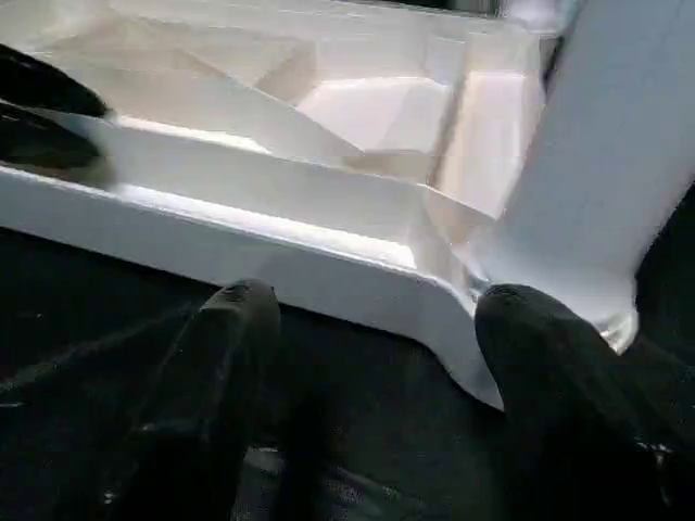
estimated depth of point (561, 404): 2.9 inches
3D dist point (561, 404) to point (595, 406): 0.3 inches
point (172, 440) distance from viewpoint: 2.3 inches
